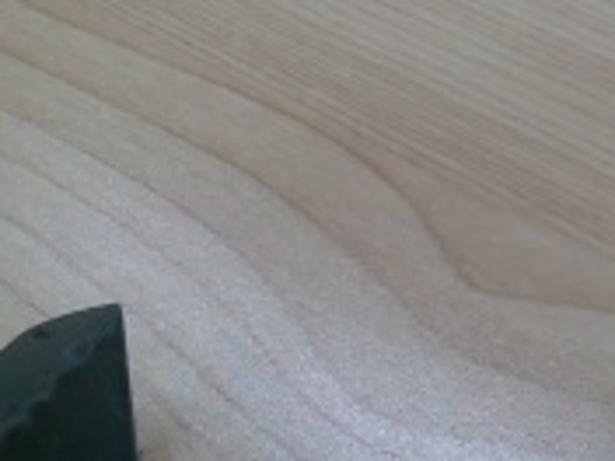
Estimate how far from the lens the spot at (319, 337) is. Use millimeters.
111
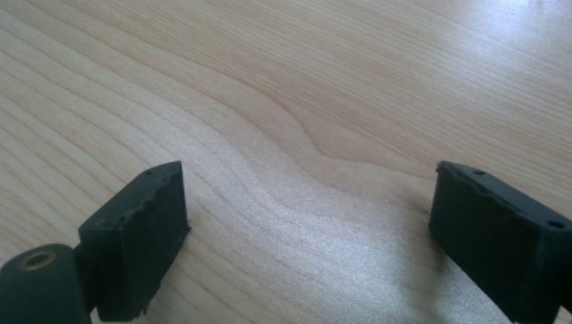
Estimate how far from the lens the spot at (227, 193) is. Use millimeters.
108
